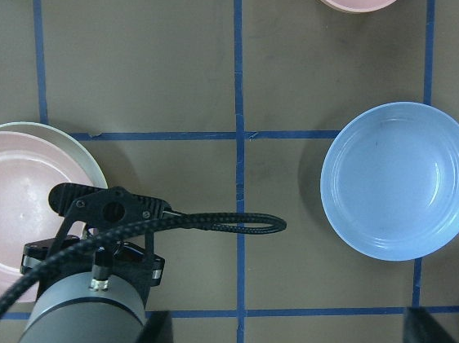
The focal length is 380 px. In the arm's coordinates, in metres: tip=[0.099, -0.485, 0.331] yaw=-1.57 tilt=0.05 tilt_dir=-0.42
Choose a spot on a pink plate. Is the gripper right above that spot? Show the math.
Pink plate: pixel (31, 164)
Going straight down, the gripper lands at: (262, 208)
Offset right in the picture ≈ -0.291 m
Offset up in the picture ≈ 0.063 m
Picture right, in the arm's axes = (cos(yaw), sin(yaw)) = (cos(-1.57), sin(-1.57)) = (0.001, -1.000)
Picture up, in the arm's axes = (-sin(yaw), cos(yaw)) = (1.000, 0.001)
Move = offset right · picture right + offset up · picture up = -0.291 · (0.001, -1.000) + 0.063 · (1.000, 0.001) = (0.063, 0.291) m
New position = tip + move = (0.099, -0.485) + (0.063, 0.291) = (0.162, -0.194) m
Distance to move = √(0.063² + 0.291²) = 0.298 m
Lined up (within 0.02 m)? 0.298 ≥ 0.02, so no
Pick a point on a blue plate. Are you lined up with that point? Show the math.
Blue plate: pixel (401, 173)
Going straight down, the gripper lands at: (262, 208)
Offset right in the picture ≈ 0.181 m
Offset up in the picture ≈ 0.042 m
Picture right, in the arm's axes = (cos(yaw), sin(yaw)) = (cos(-1.57), sin(-1.57)) = (0.001, -1.000)
Picture up, in the arm's axes = (-sin(yaw), cos(yaw)) = (1.000, 0.001)
Move = offset right · picture right + offset up · picture up = 0.181 · (0.001, -1.000) + 0.042 · (1.000, 0.001) = (0.042, -0.181) m
New position = tip + move = (0.099, -0.485) + (0.042, -0.181) = (0.141, -0.666) m
Distance to move = √(0.042² + (-0.181)²) = 0.186 m
Lined up (within 0.02 m)? 0.186 ≥ 0.02, so no
